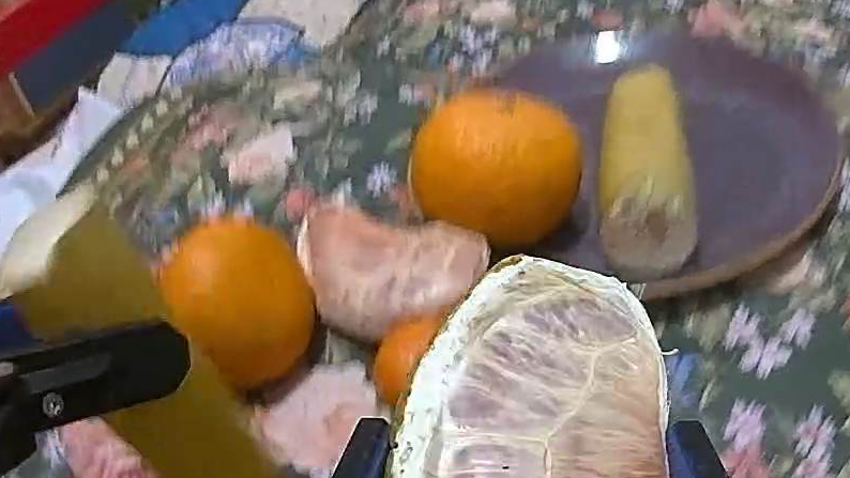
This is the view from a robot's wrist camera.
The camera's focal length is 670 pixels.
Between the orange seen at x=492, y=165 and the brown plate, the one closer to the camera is the orange.
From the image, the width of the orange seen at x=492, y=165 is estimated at 65 mm.
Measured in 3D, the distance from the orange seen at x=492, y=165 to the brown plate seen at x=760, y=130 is 133 mm.
